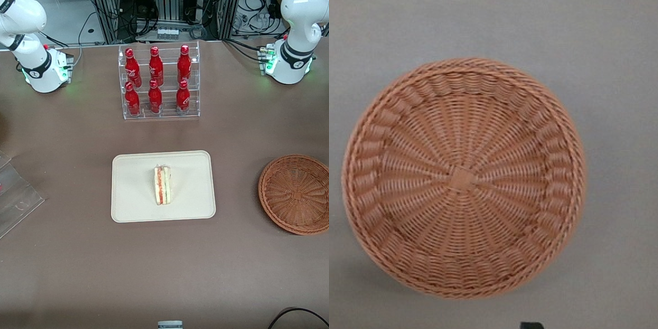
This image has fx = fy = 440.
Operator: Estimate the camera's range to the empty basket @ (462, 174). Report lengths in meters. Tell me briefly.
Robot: Roughly 0.562 meters from the viewpoint.
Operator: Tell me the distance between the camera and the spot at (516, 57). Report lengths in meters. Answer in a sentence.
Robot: The spot at (516, 57) sits about 0.573 meters away.
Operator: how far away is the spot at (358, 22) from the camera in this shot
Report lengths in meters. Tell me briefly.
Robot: Around 0.543 meters.
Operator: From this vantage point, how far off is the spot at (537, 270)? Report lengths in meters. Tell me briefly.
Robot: Roughly 0.543 meters from the viewpoint.
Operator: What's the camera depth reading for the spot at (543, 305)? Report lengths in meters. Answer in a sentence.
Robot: It's roughly 0.608 meters from the lens.
